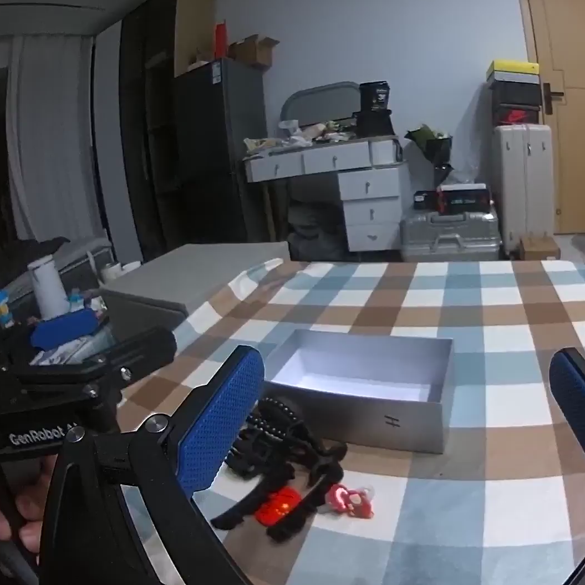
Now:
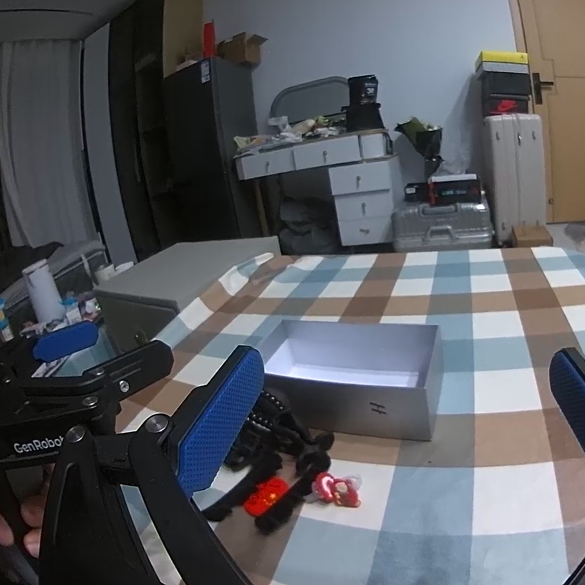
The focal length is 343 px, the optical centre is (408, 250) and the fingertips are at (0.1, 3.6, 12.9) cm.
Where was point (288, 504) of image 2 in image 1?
[301, 514]
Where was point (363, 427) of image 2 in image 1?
[376, 439]
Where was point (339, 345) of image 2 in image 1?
[351, 356]
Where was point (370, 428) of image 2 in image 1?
[383, 441]
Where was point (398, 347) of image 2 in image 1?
[409, 359]
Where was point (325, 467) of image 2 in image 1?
[338, 478]
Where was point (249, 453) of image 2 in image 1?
[260, 462]
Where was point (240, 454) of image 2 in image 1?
[251, 463]
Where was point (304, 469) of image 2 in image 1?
[317, 480]
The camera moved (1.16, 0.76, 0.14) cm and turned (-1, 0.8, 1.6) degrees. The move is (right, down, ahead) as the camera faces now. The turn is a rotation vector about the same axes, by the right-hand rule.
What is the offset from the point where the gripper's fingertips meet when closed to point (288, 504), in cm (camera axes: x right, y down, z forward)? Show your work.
Match in image 1: (301, 514)
Lens distortion: too large to triangulate
Estimated depth ≈ 19.1 cm
Right of the camera ≈ -9.0 cm
Down from the camera ≈ 18.9 cm
Offset = (right, down, depth) − fingertips = (-9.0, 18.9, 19.1) − (0.1, 3.6, 12.9) = (-9.1, 15.3, 6.2) cm
Would the fingertips close on that exact spot? no
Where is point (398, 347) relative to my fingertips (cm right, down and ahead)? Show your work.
Match in image 1: (409, 359)
Lens distortion: small
With the camera's turn undone = (409, 359) rotated by (1, -0.8, -1.6) degrees = (407, 352)
Parallax in x = 407 − 398 = 9 px, too small to triangulate
Estimated depth ≈ 34.5 cm
Right of the camera ≈ -1.1 cm
Down from the camera ≈ 10.1 cm
Offset = (right, down, depth) − fingertips = (-1.1, 10.1, 34.5) − (0.1, 3.6, 12.9) = (-1.2, 6.5, 21.6) cm
Would the fingertips close on that exact spot? no
